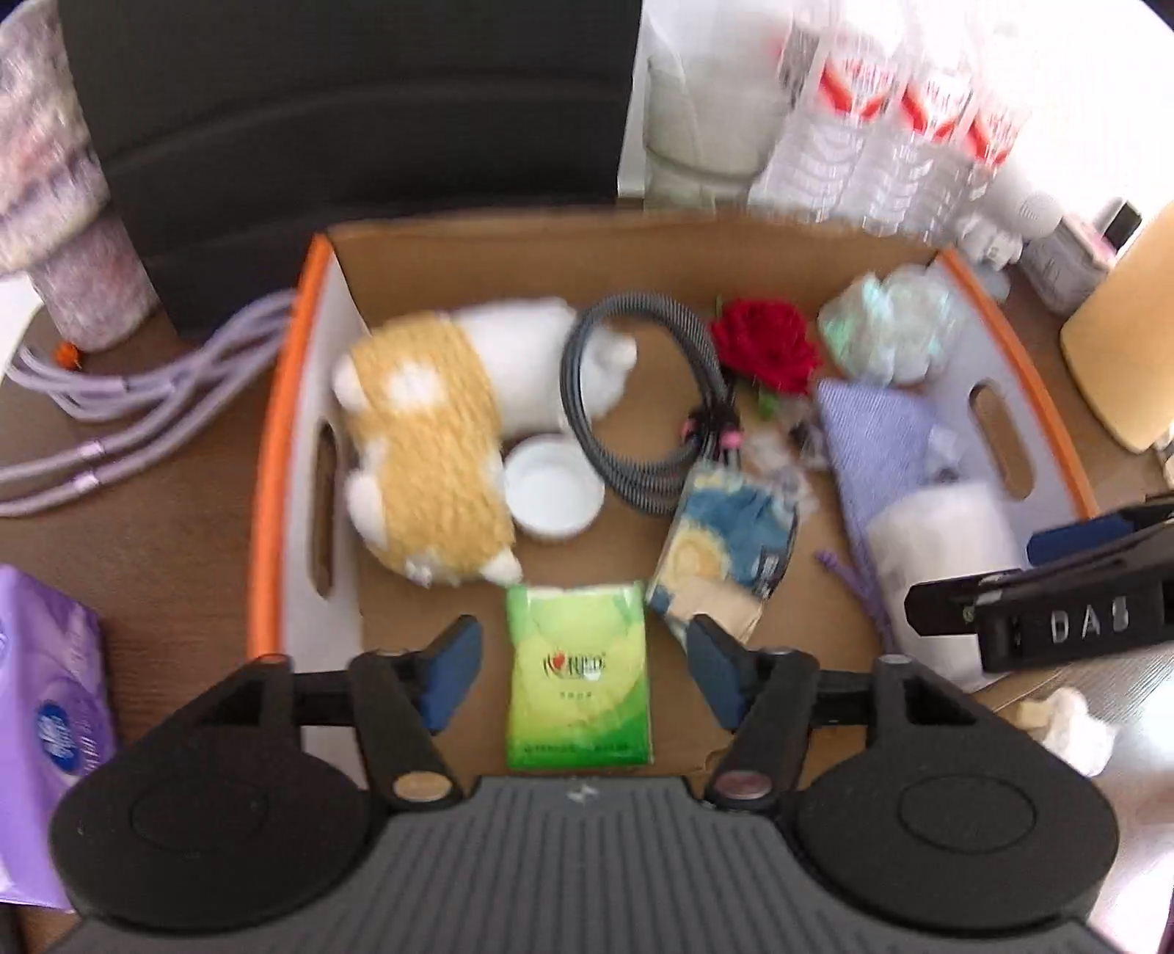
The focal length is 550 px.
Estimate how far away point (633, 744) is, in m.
0.169
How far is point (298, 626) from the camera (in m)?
0.143
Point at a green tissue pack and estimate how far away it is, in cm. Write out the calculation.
Pixel: (580, 660)
Endpoints: (512, 678), (646, 675)
Size in pixels = sqrt((646 - 512)^2 + (678 - 675)^2) = 134 px
True size: about 4.6 cm
Distance = focal length * true size / size in pixels = 550 * 4.6 / 134 = 18.9 cm
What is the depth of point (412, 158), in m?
0.199
